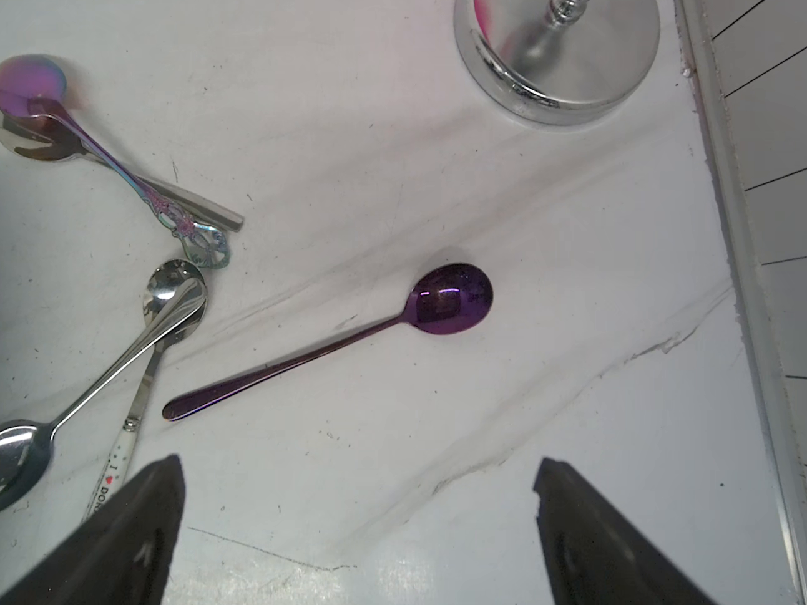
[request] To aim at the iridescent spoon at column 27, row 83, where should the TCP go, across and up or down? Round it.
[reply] Left: 22 centimeters, up: 6 centimeters
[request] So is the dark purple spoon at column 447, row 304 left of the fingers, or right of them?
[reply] Right
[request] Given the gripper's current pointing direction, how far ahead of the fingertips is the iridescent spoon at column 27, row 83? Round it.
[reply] 22 centimeters
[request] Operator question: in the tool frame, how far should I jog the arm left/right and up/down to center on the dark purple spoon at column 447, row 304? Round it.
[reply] Right: 5 centimeters, down: 5 centimeters
